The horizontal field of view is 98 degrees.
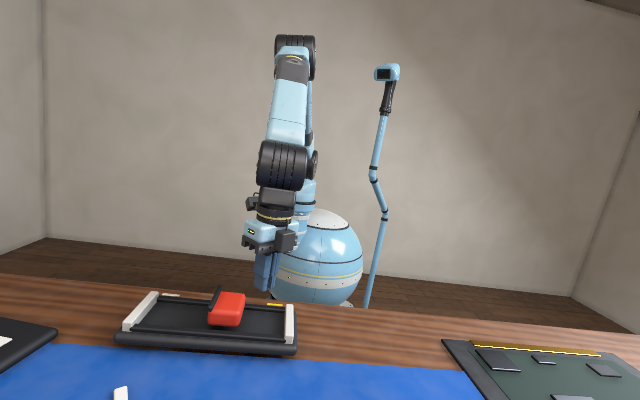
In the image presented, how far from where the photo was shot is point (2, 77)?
1.743m

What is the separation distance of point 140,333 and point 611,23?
3.735 m

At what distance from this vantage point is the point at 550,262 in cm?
277.9

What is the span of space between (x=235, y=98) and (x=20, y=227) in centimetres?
181.0

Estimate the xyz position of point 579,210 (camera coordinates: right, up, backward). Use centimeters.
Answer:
(250.5, -10.1, -268.8)

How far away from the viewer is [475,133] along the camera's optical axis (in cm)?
242.3

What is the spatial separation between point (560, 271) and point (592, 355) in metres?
2.915

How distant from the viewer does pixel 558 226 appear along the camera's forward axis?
8.864ft

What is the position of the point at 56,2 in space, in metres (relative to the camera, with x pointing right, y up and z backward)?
(-1.825, 1.368, -1.928)

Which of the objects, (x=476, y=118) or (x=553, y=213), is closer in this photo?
(x=476, y=118)

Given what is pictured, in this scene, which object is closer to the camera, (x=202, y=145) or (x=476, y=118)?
(x=202, y=145)

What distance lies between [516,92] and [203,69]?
2.580 meters

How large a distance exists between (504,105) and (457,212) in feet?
3.272

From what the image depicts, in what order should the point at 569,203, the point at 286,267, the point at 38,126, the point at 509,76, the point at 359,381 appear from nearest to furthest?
1. the point at 359,381
2. the point at 286,267
3. the point at 38,126
4. the point at 509,76
5. the point at 569,203

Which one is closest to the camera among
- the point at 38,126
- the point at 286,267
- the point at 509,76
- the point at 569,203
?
the point at 286,267

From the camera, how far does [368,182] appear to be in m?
2.420

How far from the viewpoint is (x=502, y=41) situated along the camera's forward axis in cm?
228.3

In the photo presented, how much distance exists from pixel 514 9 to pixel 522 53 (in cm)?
34.5

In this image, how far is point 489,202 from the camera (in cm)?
257.5

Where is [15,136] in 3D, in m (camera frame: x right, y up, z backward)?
(-2.056, 0.429, -1.880)

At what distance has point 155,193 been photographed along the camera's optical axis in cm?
226.1

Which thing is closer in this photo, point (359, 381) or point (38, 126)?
point (359, 381)

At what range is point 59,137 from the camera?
82.88 inches
